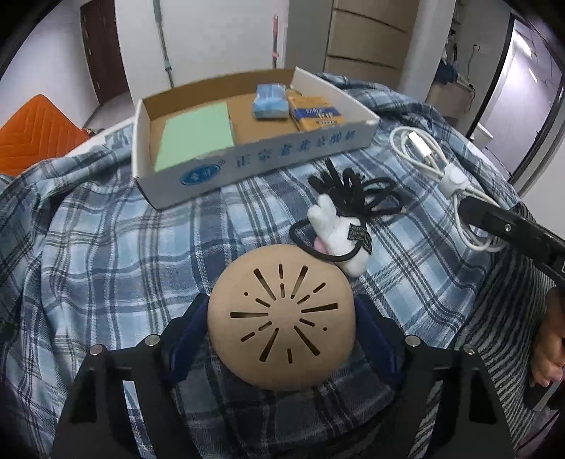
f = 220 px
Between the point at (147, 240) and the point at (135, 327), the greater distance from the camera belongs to the point at (147, 240).
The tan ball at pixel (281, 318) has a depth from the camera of 103mm.
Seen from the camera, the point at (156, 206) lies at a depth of 153mm.
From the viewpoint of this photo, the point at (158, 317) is 114mm away.
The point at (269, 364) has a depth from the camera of 90mm.
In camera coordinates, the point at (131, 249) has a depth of 137mm.
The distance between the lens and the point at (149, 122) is 223mm.
